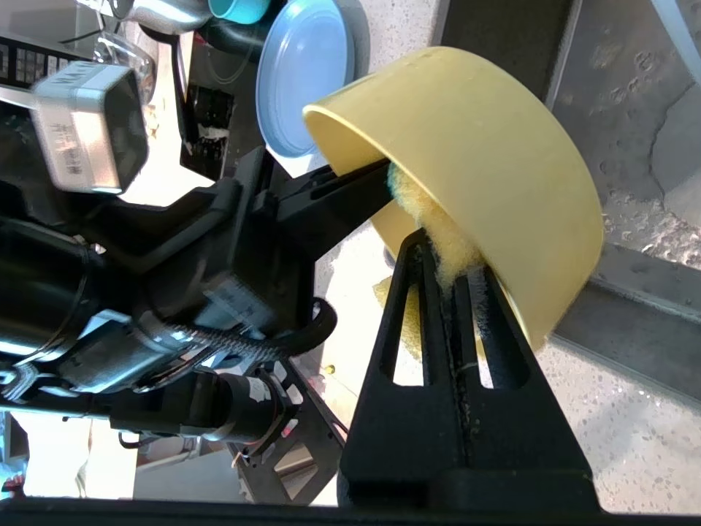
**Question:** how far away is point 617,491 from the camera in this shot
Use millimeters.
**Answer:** 314 mm

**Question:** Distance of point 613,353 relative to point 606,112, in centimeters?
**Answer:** 30.9 cm

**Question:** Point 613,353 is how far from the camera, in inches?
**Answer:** 13.5 in

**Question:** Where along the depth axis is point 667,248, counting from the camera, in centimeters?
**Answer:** 46.2 cm

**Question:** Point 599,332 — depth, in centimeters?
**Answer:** 40.0 cm

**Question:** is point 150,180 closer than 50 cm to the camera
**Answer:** Nope

